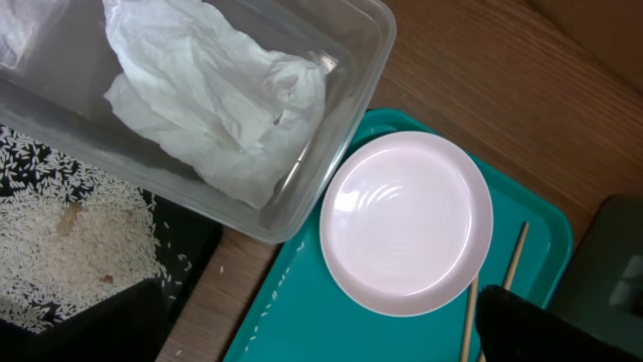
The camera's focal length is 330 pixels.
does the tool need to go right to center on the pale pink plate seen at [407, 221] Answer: yes
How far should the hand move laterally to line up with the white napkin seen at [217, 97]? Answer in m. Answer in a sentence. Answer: Lining my fingers up with the white napkin seen at [217, 97] takes a sideways move of 0.080 m to the left.
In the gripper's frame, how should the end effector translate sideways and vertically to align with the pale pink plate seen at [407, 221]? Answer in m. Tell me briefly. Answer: You'd move 0.090 m to the right and 0.118 m down.
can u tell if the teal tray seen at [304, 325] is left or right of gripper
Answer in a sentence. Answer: Relative to the gripper, the teal tray seen at [304, 325] is on the left.
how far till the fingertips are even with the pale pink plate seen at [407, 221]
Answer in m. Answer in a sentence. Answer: The remaining forward travel before the fingers are even with the pale pink plate seen at [407, 221] is 0.222 m.
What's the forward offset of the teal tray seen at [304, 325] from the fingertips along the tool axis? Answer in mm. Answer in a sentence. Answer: The forward offset of the teal tray seen at [304, 325] from the gripper's fingertips along the gripper's pointing direction is 164 mm.
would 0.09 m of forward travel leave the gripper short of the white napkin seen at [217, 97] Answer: yes
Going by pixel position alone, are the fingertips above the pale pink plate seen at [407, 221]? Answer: No.
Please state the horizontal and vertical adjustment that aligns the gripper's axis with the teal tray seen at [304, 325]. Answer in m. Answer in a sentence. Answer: Move the gripper 0.018 m to the left and 0.206 m down.
